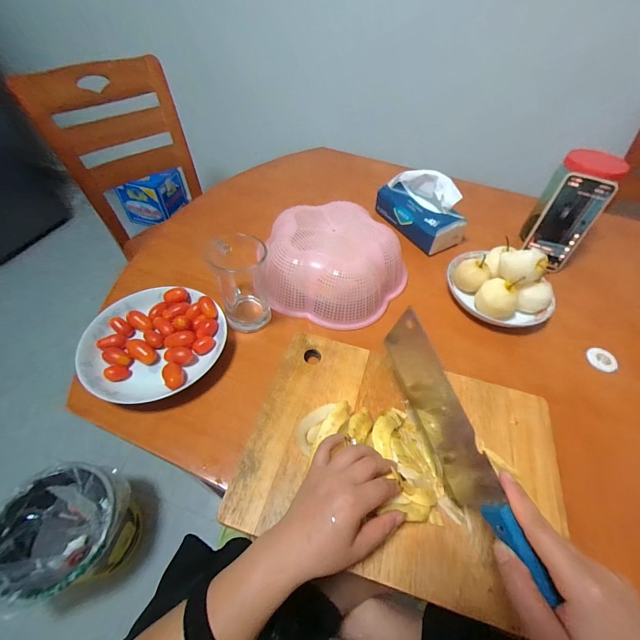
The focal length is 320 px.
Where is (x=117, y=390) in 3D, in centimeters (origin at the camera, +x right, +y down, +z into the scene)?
(-25.8, 8.9, 40.3)

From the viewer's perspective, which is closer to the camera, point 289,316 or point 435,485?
point 435,485

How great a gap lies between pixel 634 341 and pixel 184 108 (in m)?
1.32

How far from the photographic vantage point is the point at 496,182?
49.64 inches

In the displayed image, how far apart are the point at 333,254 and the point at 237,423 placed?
26.9 centimetres

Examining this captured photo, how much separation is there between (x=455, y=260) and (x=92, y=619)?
3.769ft

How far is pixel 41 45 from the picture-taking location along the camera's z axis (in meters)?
0.82

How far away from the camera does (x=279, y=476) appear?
1.143ft

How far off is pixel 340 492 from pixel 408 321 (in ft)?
0.56

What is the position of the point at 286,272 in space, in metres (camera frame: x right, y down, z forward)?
(-0.052, -0.073, 0.484)

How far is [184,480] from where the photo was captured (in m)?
0.93

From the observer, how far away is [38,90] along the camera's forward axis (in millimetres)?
821

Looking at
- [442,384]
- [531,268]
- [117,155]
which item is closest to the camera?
[442,384]

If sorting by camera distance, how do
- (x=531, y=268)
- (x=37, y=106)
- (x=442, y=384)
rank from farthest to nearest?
(x=37, y=106) → (x=531, y=268) → (x=442, y=384)

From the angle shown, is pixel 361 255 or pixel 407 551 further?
pixel 361 255

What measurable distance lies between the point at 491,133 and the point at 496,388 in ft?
3.76

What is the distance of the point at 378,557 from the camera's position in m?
0.31

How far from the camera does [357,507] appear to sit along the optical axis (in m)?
0.27

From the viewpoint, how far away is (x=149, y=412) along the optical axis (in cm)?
38.4

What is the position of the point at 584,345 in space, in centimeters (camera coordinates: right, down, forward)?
(41.9, 4.0, 50.2)

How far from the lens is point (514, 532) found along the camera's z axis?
0.764 ft

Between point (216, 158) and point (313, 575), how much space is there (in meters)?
1.26

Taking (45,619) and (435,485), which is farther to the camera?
(45,619)
